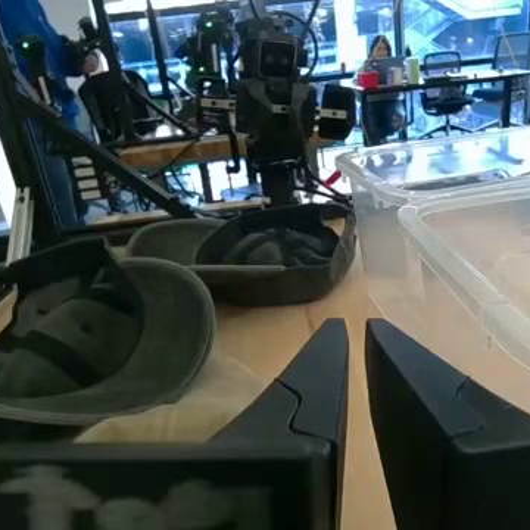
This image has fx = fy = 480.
the dark hat at pixel [270, 258] approach depth from the gripper tips ... 15.3 in.
required lateral move for the dark hat at pixel [270, 258] ... Left.
